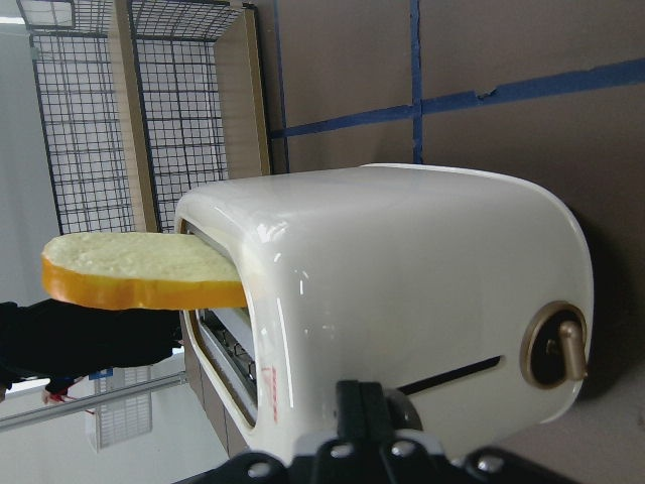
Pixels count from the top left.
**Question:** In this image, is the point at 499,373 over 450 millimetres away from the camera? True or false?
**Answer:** False.

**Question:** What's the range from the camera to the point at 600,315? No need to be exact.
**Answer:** 23 centimetres or so.

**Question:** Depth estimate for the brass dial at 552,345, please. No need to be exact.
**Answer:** Approximately 20 centimetres.

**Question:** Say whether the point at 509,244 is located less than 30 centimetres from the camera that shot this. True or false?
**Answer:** True.

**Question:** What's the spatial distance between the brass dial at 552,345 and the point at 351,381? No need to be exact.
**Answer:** I get 10 centimetres.

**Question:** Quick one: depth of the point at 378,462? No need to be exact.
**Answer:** It's 11 centimetres away.

